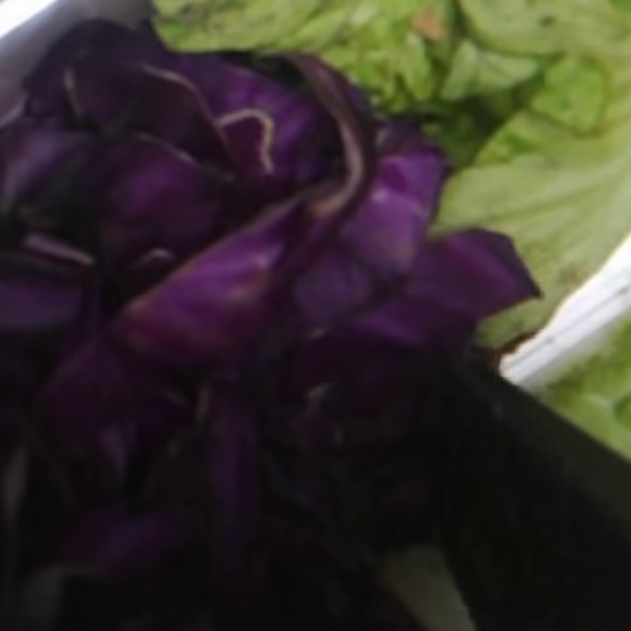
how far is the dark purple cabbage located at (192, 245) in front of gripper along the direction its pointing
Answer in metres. 0.010 metres
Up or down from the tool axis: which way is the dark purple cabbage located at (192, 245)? up
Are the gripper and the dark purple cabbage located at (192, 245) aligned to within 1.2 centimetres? no
